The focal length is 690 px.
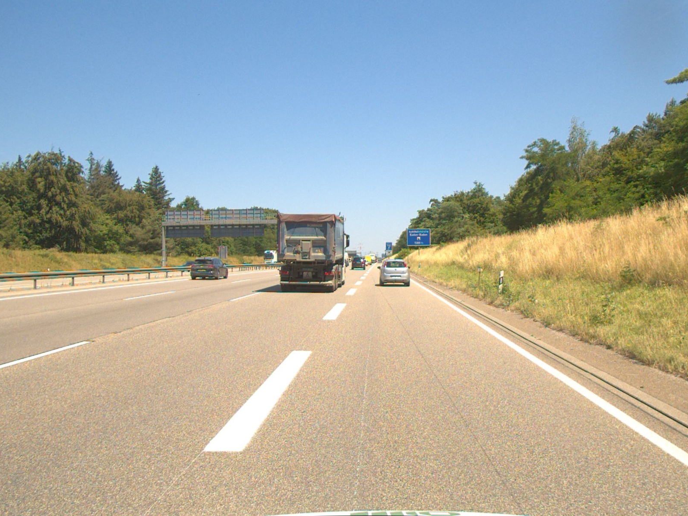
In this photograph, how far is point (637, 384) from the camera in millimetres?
8491

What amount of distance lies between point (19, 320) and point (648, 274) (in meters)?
14.5

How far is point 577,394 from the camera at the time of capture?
25.9 feet

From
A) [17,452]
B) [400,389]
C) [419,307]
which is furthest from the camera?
[419,307]

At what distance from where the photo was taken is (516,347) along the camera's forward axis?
12.0 m

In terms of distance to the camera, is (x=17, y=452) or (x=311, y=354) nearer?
(x=17, y=452)

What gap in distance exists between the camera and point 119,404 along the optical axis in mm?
7325

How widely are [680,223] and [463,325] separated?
576cm

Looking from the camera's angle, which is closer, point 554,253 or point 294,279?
point 554,253

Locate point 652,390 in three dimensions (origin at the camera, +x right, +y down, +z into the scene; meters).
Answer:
(3.66, 1.50, 8.11)

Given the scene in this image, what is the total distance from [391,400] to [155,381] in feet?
9.92

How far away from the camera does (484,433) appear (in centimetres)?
609

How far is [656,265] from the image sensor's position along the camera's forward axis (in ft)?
50.6

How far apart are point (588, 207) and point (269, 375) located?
5782 cm

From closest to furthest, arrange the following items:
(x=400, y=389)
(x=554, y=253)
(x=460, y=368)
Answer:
1. (x=400, y=389)
2. (x=460, y=368)
3. (x=554, y=253)

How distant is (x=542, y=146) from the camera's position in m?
73.3

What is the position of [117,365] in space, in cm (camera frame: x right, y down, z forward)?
(-318, 143, 987)

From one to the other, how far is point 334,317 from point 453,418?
11172 millimetres

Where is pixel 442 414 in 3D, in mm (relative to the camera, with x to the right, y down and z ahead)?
(972, 1478, 6848)

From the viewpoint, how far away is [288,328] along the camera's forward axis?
15183 mm

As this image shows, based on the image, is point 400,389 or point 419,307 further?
point 419,307

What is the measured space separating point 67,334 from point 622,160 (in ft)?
196

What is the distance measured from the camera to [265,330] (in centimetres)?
1479
